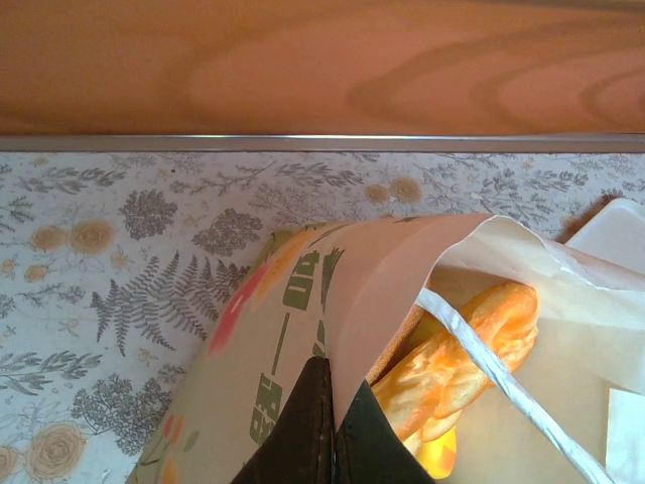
Checking the fake bread at pixel <498, 315> against the point at <106, 186>, the farther from the camera turns out to be the point at <106, 186>.
The distance of the fake bread at pixel <498, 315> from the point at <76, 187> is about 43.6 cm.
The distance from the camera to the point at <357, 266> is 11.5 cm.
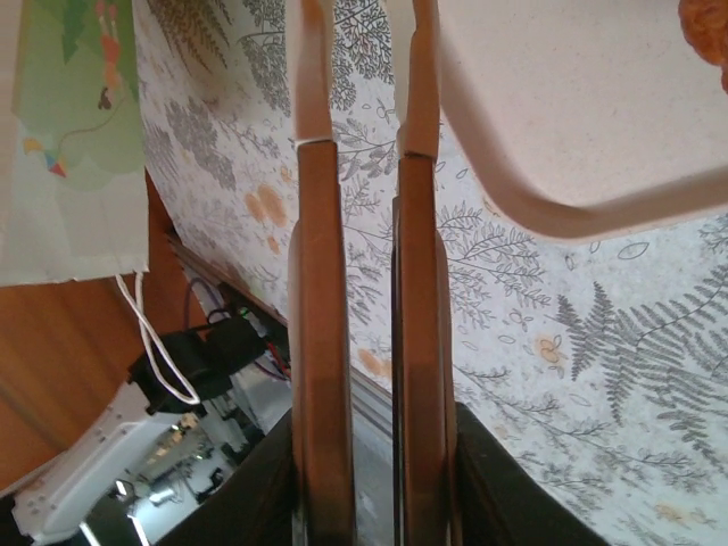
Checking the point at <21, 439> against the point at <117, 405>, the farther from the camera turns out to be the point at <21, 439>.
The distance of the point at <598, 106> from the point at <221, 437> is about 157.9 cm.
The distance from the camera to the point at <199, 472> is 392.2 cm.
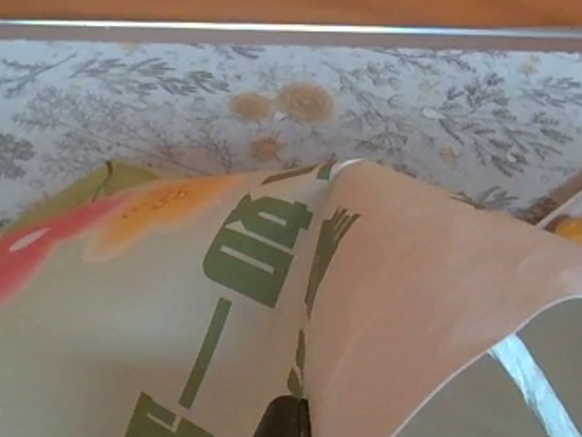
Checking the point at <318, 107> against the point at <483, 4>, the farther from the camera turns out to be the point at <483, 4>.
The distance of the point at <405, 65> from the point at <304, 124> is about 10.9 cm.
The distance from the camera to the point at <405, 65> is 52.1 cm.
